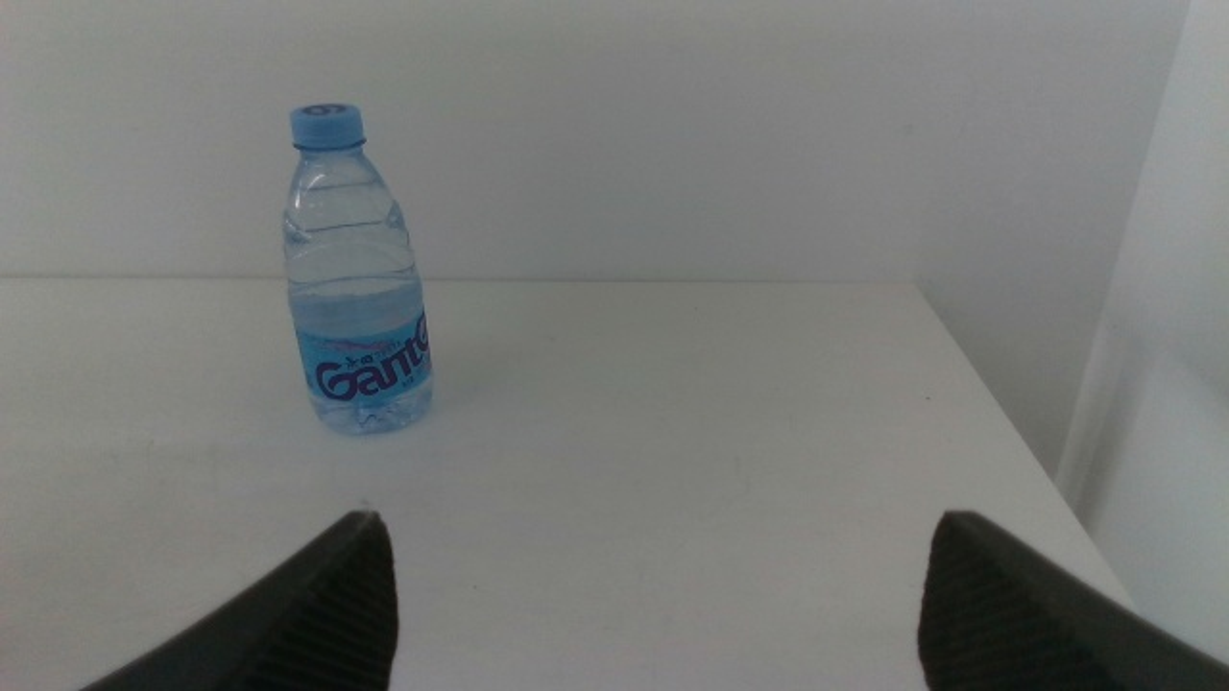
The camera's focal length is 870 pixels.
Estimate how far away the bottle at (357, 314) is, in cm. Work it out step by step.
Real size ≈ 16.4 cm
Endpoints: (331, 104), (372, 430)
Apparent size = √((372 − 331)² + (430 − 104)²) = 329 px
Depth = focal length × real size ÷ apparent size = 870 × 16.4 ÷ 329 = 43.4 cm
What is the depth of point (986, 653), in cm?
10.1
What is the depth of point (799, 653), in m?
0.330
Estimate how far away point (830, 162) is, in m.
0.600
